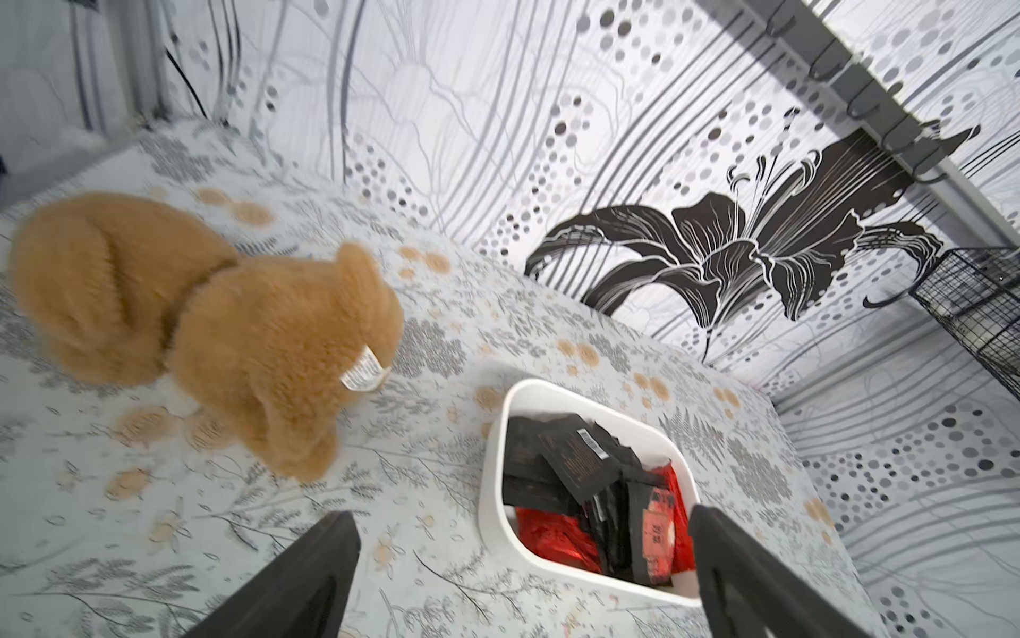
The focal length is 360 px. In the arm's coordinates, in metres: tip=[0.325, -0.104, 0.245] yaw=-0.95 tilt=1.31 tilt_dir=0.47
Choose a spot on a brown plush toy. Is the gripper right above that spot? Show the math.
Brown plush toy: at (248, 341)
Where the gripper would land: below the image
Gap right in the image ≈ -0.114 m
Gap up in the image ≈ 0.119 m
Image right, in the arm's axes = (cos(yaw), sin(yaw)) = (cos(-0.95), sin(-0.95)) = (0.582, -0.813)
Image up, in the arm's axes = (-sin(yaw), cos(yaw)) = (0.813, 0.582)
Move = gap right * image right + gap up * image up = -0.114 * (0.582, -0.813) + 0.119 * (0.813, 0.582) = (0.030, 0.162) m
Goal = tip + move = (0.325, -0.104) + (0.030, 0.162) = (0.355, 0.058) m
Distance to move = sqrt(0.030^2 + 0.162^2) = 0.165 m
Lined up (within 0.02 m)? 0.165 >= 0.02, so no
